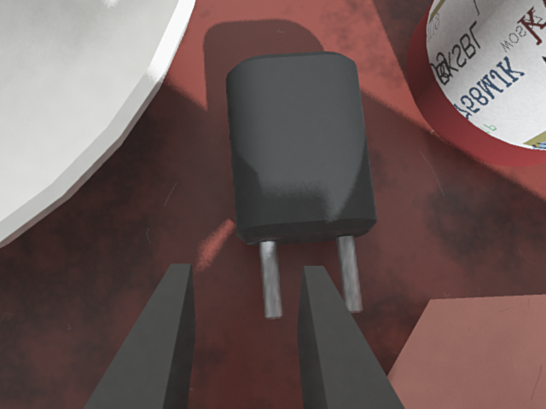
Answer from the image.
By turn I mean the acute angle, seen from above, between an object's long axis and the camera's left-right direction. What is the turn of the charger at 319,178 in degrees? 85
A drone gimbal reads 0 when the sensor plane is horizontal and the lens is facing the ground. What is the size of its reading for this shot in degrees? 13
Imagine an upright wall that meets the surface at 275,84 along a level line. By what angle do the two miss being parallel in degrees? 90
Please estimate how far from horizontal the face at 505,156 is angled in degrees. 90
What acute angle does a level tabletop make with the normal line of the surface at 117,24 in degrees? 52
